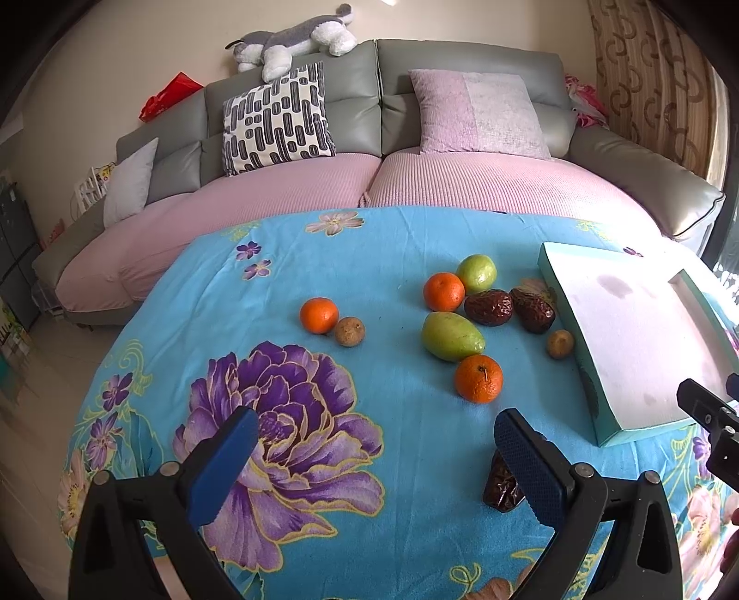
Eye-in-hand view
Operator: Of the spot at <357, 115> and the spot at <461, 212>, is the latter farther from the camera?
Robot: No.
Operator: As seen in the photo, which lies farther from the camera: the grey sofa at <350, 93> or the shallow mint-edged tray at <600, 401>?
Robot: The grey sofa.
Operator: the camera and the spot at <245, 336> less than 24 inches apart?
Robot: Yes.
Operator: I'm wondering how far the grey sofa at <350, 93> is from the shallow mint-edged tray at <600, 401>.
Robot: 44.9 inches.
